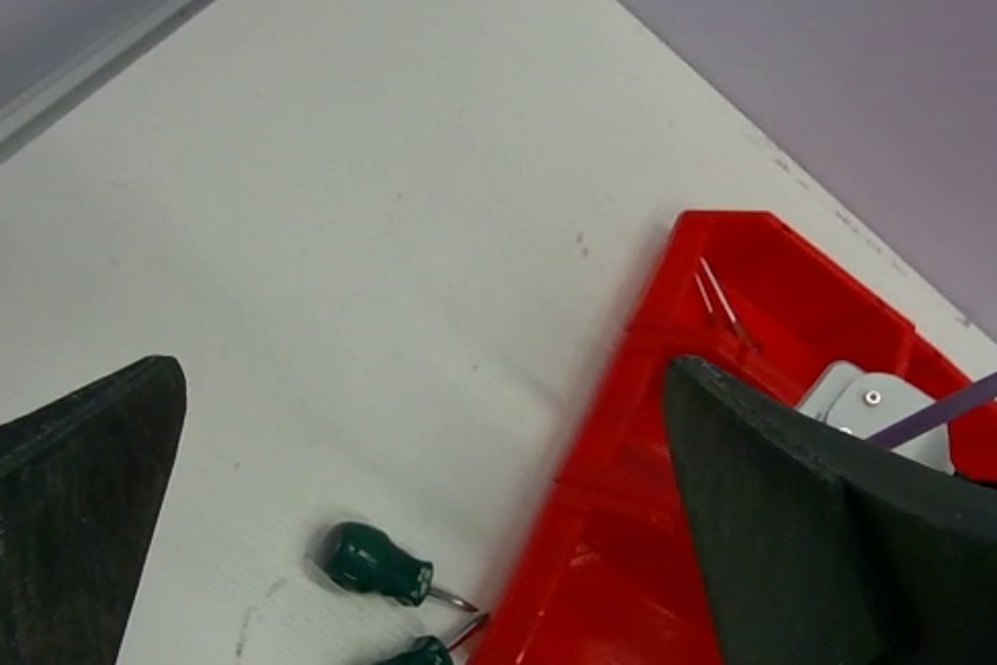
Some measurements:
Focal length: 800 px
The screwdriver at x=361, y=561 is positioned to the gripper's left.
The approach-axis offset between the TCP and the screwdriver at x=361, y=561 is 6.6 cm.
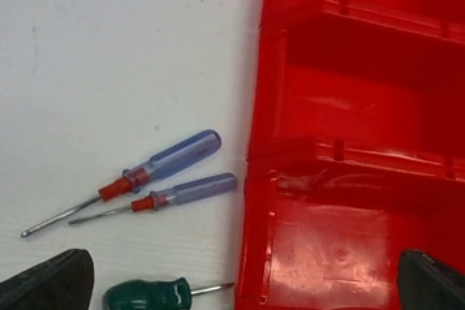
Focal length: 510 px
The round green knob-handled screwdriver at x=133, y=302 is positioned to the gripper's left.
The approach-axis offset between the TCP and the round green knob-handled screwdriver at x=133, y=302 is 8.1 cm.
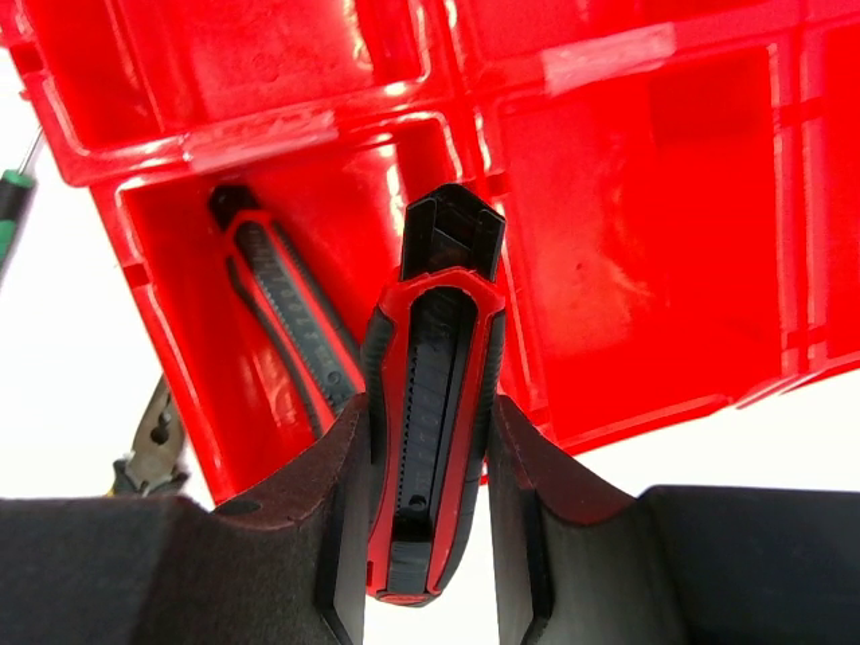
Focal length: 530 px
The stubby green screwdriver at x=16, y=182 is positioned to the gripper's left.
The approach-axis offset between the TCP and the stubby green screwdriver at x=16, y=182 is 10.9 cm.
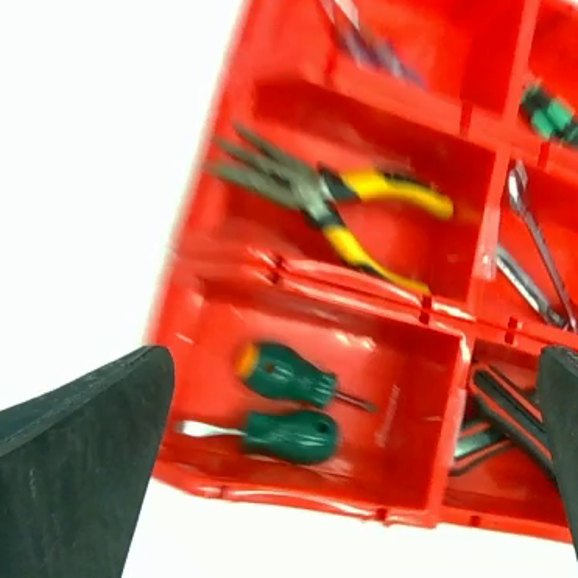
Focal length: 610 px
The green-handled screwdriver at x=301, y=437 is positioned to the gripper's left.
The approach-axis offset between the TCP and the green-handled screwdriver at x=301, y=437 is 8.1 cm.
